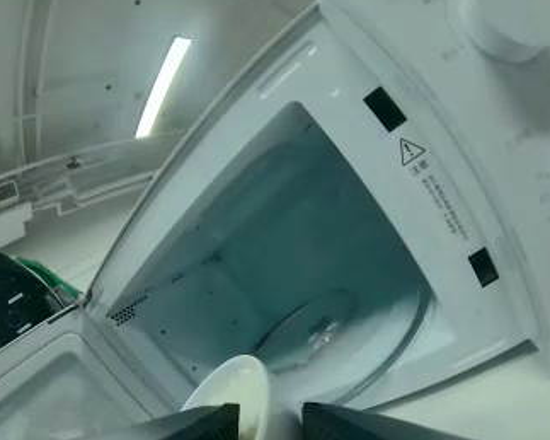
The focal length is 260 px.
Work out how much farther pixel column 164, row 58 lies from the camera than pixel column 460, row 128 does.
2.140 m
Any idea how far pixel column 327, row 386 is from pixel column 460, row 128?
0.186 m
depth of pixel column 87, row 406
0.171 m
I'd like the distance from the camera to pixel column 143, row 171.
3.493 m
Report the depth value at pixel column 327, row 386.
0.168 m
